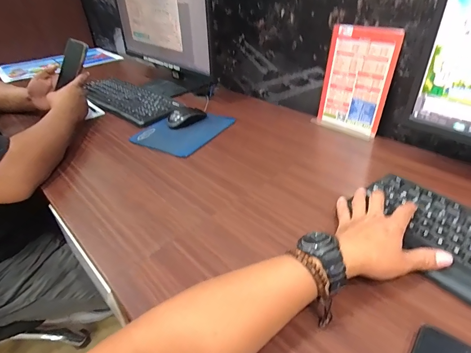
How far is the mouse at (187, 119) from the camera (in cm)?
74.9
